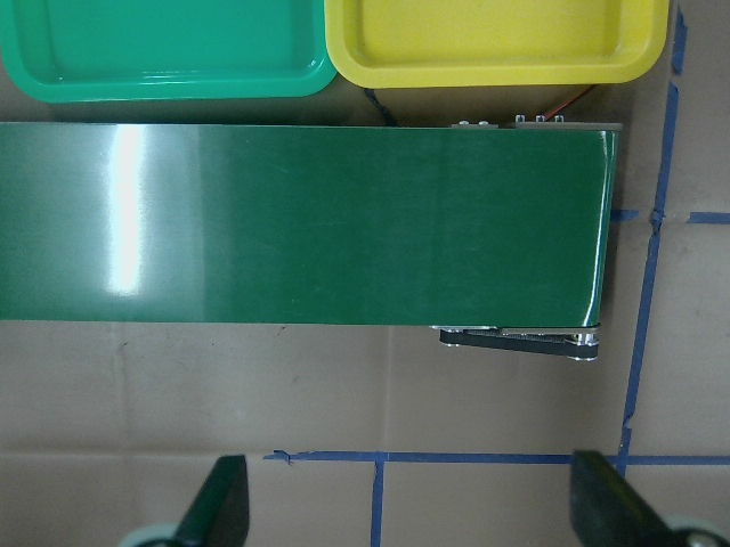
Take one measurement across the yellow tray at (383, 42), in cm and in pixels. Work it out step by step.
Actual size: about 25.8 cm
Edges: (327, 43), (663, 43)
Size in the image = 663 - 327 = 336 px
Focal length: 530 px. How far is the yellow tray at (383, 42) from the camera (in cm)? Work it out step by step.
Distance = focal length * actual size / size in the image = 530 * 25.8 / 336 = 40.7 cm
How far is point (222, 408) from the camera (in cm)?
49.9
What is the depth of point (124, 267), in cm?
39.5
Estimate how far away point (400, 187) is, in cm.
38.5
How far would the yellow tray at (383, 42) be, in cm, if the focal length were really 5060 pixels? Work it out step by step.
Distance = focal length * actual size / size in the image = 5060 * 25.8 / 336 = 388.5 cm
